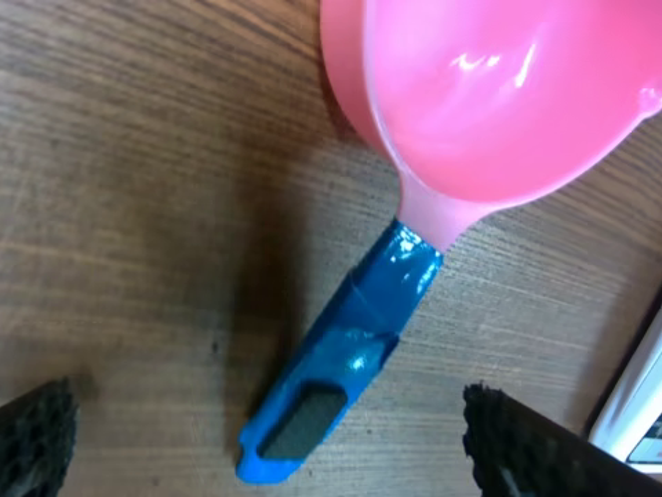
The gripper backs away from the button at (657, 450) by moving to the left.
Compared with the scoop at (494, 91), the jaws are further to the left in the image.
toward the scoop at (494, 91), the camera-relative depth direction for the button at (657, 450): closer
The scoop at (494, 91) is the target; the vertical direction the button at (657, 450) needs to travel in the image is up.
